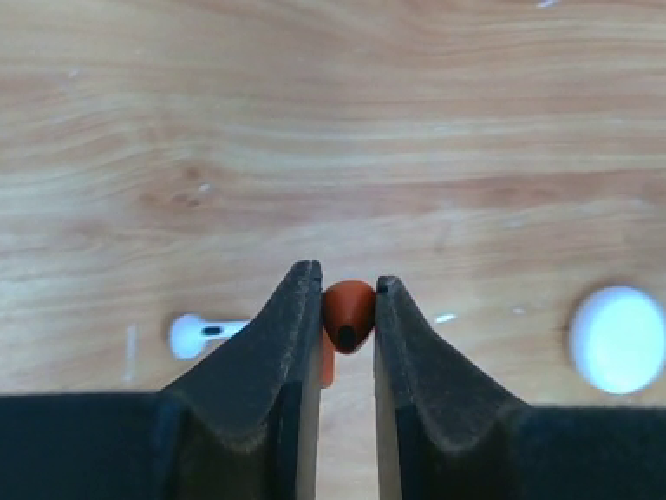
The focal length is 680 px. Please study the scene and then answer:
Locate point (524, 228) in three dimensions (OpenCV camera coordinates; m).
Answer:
(0.088, -0.010, 0.309)

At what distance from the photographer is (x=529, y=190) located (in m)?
0.308

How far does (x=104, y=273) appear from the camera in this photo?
25.6 centimetres

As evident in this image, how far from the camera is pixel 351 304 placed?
5.76 inches

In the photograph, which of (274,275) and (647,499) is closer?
(647,499)

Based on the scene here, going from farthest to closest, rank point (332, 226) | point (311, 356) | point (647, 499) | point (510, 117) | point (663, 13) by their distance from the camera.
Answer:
point (663, 13)
point (510, 117)
point (332, 226)
point (311, 356)
point (647, 499)

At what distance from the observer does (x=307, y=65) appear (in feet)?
0.892

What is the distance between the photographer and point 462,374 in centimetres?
9.0

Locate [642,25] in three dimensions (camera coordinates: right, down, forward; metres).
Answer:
(0.152, -0.110, 0.320)

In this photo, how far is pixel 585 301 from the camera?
31.7 cm

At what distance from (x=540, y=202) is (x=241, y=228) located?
13.9 cm

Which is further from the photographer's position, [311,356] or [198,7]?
[198,7]

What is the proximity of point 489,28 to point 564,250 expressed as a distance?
4.28 inches

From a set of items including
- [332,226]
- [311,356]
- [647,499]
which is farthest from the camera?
[332,226]

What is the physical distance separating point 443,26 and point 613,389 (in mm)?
181

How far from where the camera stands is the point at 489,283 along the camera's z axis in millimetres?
306

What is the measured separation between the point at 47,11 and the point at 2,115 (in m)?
0.041

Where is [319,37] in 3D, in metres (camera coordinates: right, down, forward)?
(-0.005, -0.087, 0.272)

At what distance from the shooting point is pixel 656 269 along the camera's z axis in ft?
1.098

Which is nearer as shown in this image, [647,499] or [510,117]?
[647,499]

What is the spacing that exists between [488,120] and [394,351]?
0.222m

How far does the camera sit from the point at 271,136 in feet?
0.886

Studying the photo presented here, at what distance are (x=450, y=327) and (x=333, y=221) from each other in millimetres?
72
